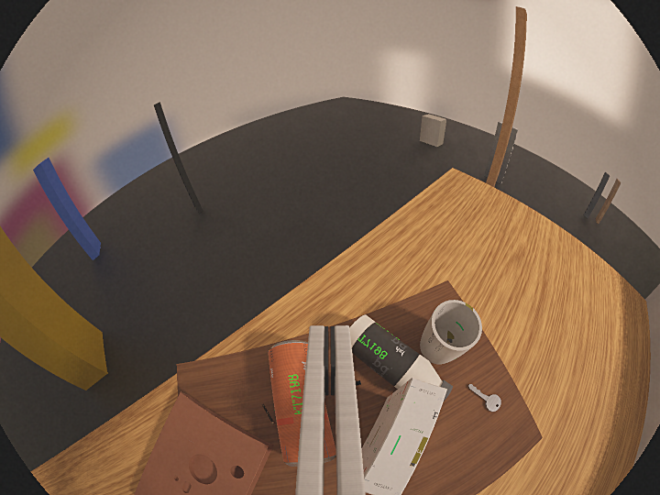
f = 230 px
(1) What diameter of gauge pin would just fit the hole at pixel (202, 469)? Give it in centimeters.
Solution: 3.9
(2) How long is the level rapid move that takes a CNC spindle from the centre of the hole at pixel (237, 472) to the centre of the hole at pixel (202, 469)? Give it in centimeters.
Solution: 4.5
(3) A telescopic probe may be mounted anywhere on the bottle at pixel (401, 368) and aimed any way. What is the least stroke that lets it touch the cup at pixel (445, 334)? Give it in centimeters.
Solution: 0.8
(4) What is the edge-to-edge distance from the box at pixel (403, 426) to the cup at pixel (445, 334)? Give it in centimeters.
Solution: 5.6
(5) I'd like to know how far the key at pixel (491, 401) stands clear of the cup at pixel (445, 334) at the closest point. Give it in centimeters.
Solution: 4.1
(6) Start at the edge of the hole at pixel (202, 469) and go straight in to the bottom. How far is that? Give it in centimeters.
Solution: 0.8
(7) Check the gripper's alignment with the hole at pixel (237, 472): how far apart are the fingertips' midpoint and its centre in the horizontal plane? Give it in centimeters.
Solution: 15.1
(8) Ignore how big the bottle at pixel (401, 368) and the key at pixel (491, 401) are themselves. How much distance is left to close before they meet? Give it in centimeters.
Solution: 3.6
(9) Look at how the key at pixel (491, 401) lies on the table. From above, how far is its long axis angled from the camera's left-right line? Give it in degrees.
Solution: 39
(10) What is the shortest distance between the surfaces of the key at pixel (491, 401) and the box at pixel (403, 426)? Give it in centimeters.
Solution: 7.9
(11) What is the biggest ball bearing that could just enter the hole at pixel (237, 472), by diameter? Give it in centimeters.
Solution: 1.6
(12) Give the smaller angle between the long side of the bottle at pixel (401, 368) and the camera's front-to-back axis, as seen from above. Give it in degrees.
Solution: 41
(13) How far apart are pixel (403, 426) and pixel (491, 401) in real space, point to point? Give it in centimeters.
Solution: 18.2
